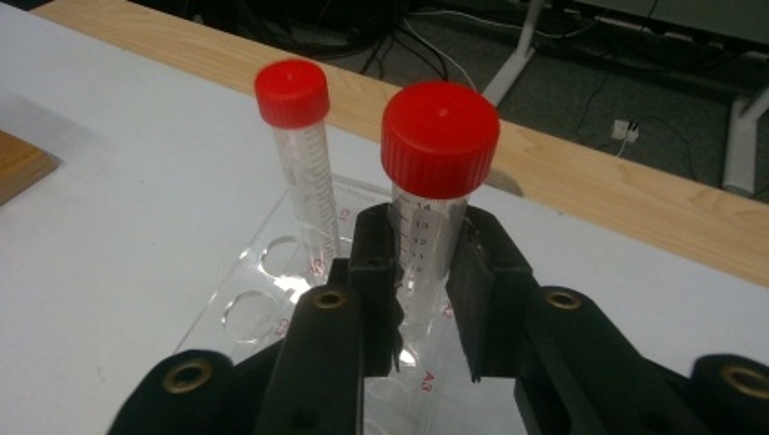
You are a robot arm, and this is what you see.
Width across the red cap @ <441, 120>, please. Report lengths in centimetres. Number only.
1.6
